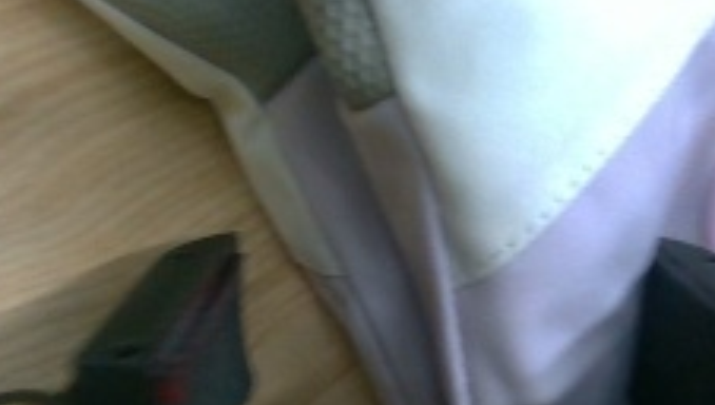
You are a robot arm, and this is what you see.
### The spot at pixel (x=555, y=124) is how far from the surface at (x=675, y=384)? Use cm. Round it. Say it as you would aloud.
Four centimetres.

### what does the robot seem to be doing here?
probably reaching for or handling a fabric item

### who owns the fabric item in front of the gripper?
can't tell from the photo

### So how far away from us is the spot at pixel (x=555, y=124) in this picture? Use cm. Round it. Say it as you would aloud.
Ten centimetres.

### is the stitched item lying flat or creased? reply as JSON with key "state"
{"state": "creased"}

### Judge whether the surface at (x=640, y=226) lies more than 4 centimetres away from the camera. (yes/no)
Yes.

